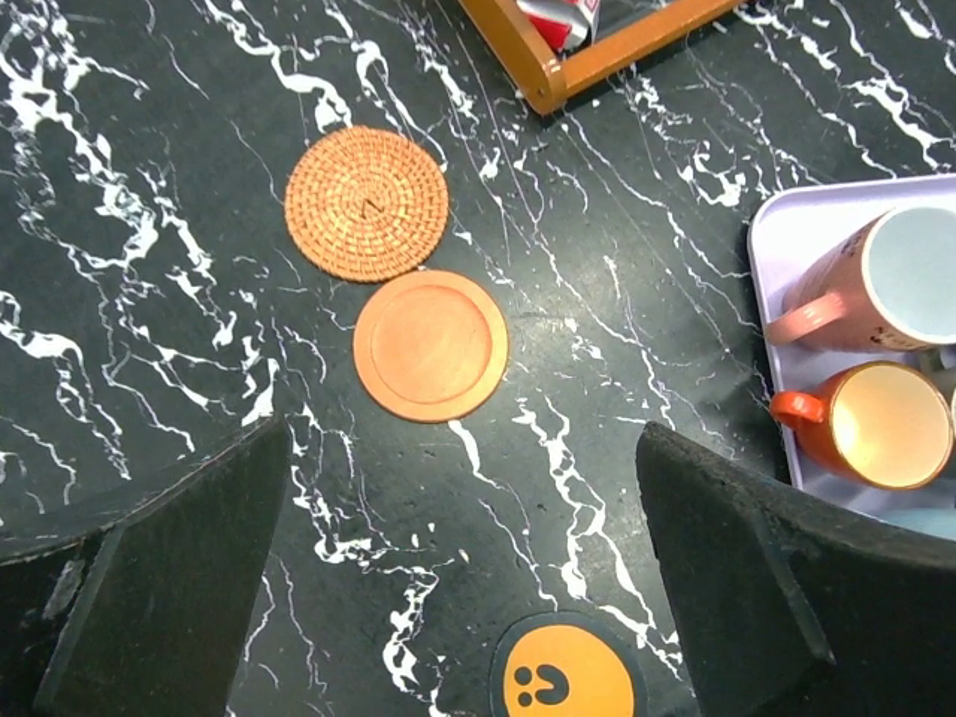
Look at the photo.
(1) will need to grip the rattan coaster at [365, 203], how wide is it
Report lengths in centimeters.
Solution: 10.1
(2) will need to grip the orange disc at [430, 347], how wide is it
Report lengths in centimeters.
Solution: 8.9
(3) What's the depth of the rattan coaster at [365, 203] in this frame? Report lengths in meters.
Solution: 0.352
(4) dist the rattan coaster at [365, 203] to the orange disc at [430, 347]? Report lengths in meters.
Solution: 0.096
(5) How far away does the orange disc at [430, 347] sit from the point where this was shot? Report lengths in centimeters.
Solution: 34.2
